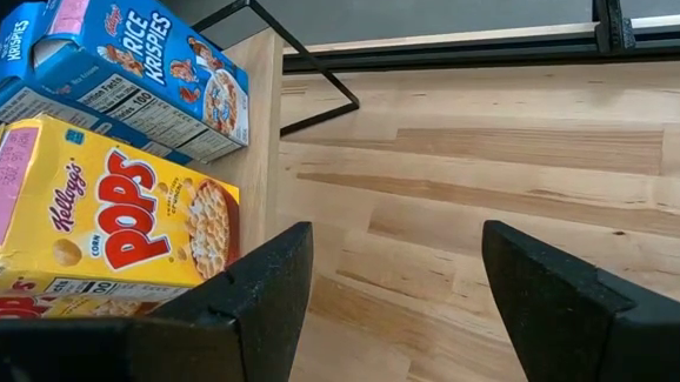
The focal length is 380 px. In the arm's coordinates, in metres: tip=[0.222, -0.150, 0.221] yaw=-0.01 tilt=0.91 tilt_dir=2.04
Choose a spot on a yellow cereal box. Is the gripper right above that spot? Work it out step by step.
Yellow cereal box: pixel (112, 223)
Spot straight below the gripper: (533, 301)
Error right in the image ≈ -0.154 m
Error up in the image ≈ 0.024 m
Image right, in the arm's axes = (cos(yaw), sin(yaw)) = (cos(-0.01), sin(-0.01)) = (1.000, -0.010)
Image up, in the arm's axes = (-sin(yaw), cos(yaw)) = (0.010, 1.000)
Move = error right × image right + error up × image up = -0.154 × (1.000, -0.010) + 0.024 × (0.010, 1.000) = (-0.154, 0.026) m
Goal = tip + move = (0.222, -0.150) + (-0.154, 0.026) = (0.068, -0.124) m
Distance to move = √((-0.154)² + 0.026²) = 0.156 m
Lined up (within 0.02 m)? 0.156 ≥ 0.02, so no
